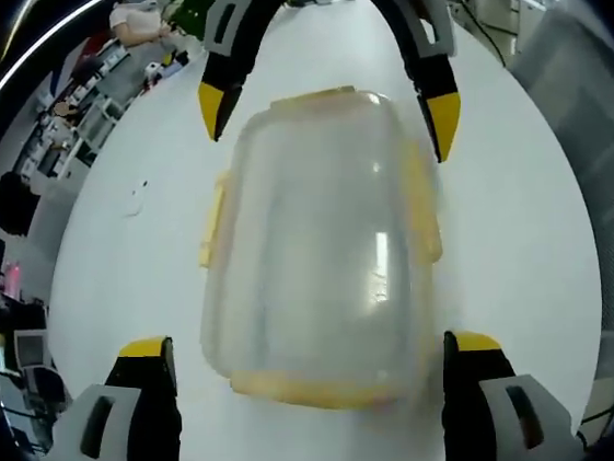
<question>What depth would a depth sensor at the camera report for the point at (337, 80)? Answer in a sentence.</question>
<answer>In this image, the depth of the point at (337, 80) is roughly 0.260 meters.</answer>
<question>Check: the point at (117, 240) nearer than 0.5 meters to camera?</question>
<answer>Yes</answer>
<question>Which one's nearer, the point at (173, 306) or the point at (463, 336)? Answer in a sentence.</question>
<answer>Comparing how far the point at (173, 306) and the point at (463, 336) are from the camera, the nearer is the point at (463, 336).</answer>
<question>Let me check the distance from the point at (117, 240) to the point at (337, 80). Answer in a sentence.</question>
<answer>The vector from the point at (117, 240) to the point at (337, 80) has a length of 0.408 meters.</answer>
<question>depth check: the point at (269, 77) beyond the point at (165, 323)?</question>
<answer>Yes</answer>
